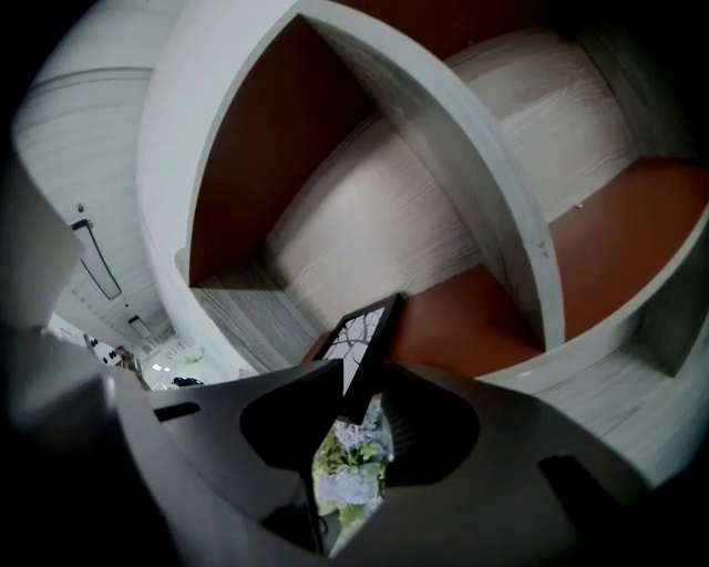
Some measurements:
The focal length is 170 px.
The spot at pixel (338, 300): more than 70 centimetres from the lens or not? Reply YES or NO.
NO
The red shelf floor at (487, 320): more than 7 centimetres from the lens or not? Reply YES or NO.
YES
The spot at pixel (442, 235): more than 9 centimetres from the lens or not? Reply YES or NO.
YES
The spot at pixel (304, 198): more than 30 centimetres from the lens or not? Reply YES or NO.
NO
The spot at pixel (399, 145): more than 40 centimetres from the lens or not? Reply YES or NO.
NO
